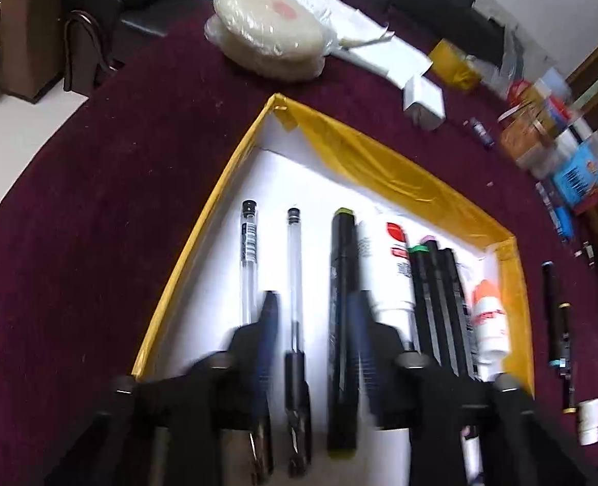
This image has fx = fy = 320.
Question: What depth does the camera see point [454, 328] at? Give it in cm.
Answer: 19.0 centimeters

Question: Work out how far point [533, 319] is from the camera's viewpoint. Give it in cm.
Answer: 26.7 centimeters

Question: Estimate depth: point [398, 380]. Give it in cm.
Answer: 7.9 centimeters

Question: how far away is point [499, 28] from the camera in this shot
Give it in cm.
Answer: 108.2 centimeters

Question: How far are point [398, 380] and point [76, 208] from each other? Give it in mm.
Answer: 163 millimeters

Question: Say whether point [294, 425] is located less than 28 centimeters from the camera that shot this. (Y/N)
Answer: Y

